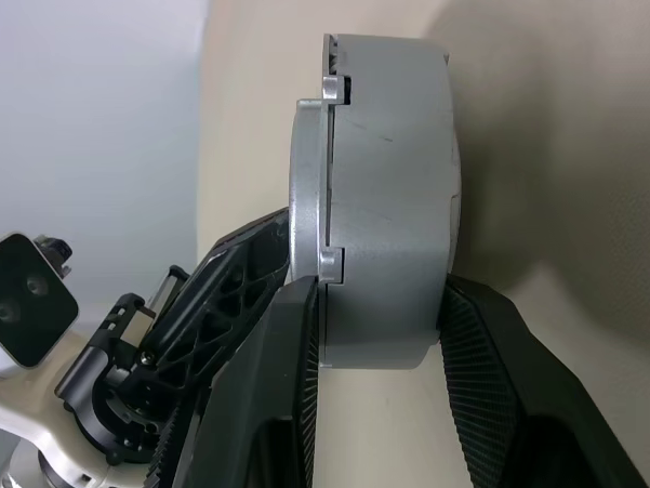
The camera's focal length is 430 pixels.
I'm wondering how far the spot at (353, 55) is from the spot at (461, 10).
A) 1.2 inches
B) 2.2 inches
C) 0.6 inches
B
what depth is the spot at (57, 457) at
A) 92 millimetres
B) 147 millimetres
B
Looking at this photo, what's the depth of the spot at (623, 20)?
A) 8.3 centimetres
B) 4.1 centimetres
A
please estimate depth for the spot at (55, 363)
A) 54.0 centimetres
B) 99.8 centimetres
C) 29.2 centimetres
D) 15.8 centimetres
D
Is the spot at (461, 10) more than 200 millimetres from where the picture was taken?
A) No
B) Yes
A
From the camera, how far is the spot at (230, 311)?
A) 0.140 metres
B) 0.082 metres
A
